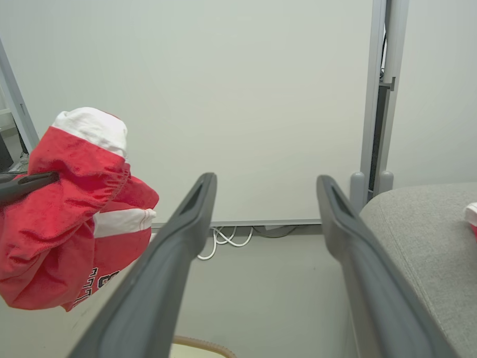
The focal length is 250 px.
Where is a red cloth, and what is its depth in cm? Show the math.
Location: (68, 234)
Opposite edges: (19, 307), (125, 143)
Size in pixels = √((125 − 19)² + (307 − 143)²) = 195 px
Real size ≈ 15.3 cm
Depth = focal length × real size ÷ size in pixels = 250 × 15.3 ÷ 195 = 19.6 cm
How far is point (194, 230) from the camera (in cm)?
8.2
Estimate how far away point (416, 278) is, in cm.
28.6
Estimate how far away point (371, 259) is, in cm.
6.9
